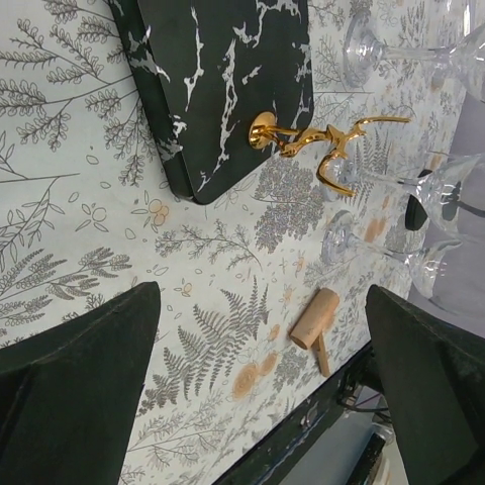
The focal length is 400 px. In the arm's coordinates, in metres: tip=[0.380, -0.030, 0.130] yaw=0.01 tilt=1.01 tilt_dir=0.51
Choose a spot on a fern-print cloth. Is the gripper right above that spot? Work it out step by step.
Fern-print cloth: pixel (67, 214)
Spot straight below the gripper: (92, 225)
Error right in the image ≈ -0.012 m
Error up in the image ≈ 0.010 m
Image right, in the arm's axes = (cos(yaw), sin(yaw)) = (cos(0.01), sin(0.01)) = (1.000, 0.010)
Image up, in the arm's axes = (-sin(yaw), cos(yaw)) = (-0.010, 1.000)
Move = error right × image right + error up × image up = -0.012 × (1.000, 0.010) + 0.010 × (-0.010, 1.000) = (-0.012, 0.010) m
New position = tip + move = (0.380, -0.030) + (-0.012, 0.010) = (0.368, -0.020) m
Length of the move = √((-0.012)² + 0.010²) = 0.016 m
Lined up (within 0.02 m)? 0.016 < 0.02, so yes
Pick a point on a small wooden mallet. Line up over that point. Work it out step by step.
Small wooden mallet: pixel (316, 317)
Spot straight below the gripper: (92, 225)
Error right in the image ≈ 0.231 m
Error up in the image ≈ -0.188 m
Image right, in the arm's axes = (cos(yaw), sin(yaw)) = (cos(0.01), sin(0.01)) = (1.000, 0.010)
Image up, in the arm's axes = (-sin(yaw), cos(yaw)) = (-0.010, 1.000)
Move = error right × image right + error up × image up = 0.231 × (1.000, 0.010) + (-0.188) × (-0.010, 1.000) = (0.233, -0.186) m
New position = tip + move = (0.380, -0.030) + (0.233, -0.186) = (0.613, -0.216) m
Length of the move = √(0.233² + (-0.186)²) = 0.298 m
Lined up to begin with (within 0.02 m)? 0.298 ≥ 0.02, so no
